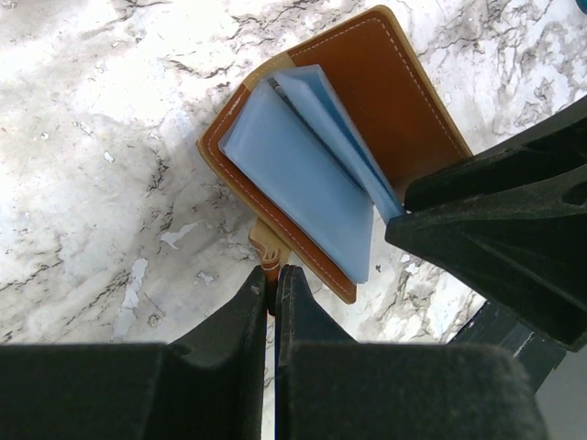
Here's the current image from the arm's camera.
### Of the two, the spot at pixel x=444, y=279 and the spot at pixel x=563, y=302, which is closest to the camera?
The spot at pixel x=563, y=302 sits closer.

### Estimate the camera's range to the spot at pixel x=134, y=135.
It's 172 mm away.

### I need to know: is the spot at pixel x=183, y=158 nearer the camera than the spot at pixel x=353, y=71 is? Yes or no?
No.

